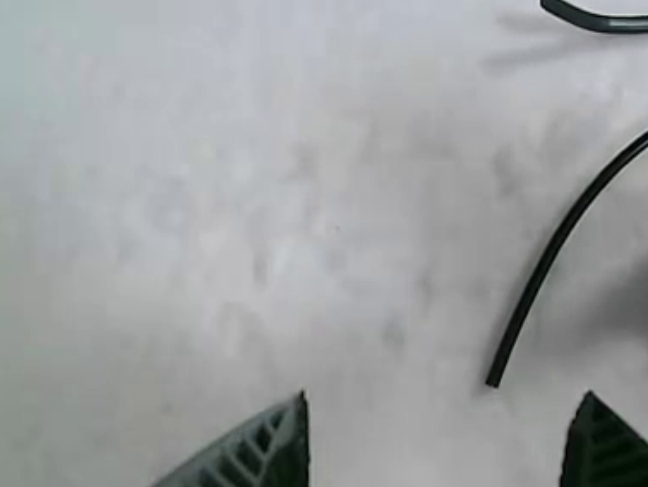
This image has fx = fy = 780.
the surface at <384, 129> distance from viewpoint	19.8 centimetres
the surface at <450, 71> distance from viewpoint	20.2 centimetres
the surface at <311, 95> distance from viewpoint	20.3 centimetres
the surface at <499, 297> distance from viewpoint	18.0 centimetres
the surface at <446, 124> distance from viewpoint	19.7 centimetres
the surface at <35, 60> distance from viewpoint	21.5 centimetres
